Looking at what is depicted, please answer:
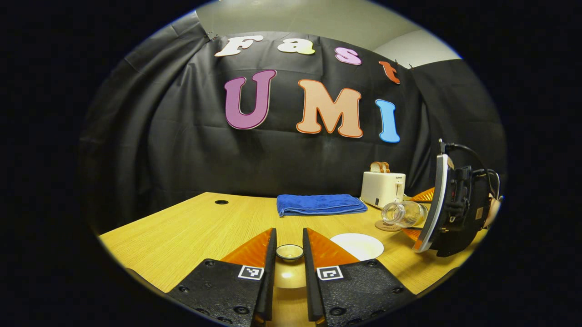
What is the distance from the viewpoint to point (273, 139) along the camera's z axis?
0.620m

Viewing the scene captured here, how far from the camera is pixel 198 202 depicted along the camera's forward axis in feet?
1.429

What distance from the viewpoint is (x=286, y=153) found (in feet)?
2.073

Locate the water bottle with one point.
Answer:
(403, 213)

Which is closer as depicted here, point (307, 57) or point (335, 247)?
point (335, 247)

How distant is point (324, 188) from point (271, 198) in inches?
9.81

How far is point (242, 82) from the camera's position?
55.0 cm

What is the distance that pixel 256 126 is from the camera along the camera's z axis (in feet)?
1.873

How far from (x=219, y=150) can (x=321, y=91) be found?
57.4cm

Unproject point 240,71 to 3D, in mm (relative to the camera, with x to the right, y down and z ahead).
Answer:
(-261, -572, 581)

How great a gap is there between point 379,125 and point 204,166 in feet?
3.069

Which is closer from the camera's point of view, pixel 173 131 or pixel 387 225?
pixel 387 225

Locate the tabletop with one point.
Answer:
(191,231)

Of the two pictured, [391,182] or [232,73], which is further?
[232,73]

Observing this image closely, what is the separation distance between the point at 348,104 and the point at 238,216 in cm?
73.9

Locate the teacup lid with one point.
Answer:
[289,251]

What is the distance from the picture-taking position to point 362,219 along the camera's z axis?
0.379m

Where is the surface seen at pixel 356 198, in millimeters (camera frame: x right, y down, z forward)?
(288, 160, 568)

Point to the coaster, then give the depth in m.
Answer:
(381, 225), 0.306 m

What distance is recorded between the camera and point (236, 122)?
58.9 centimetres

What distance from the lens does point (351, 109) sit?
649 millimetres
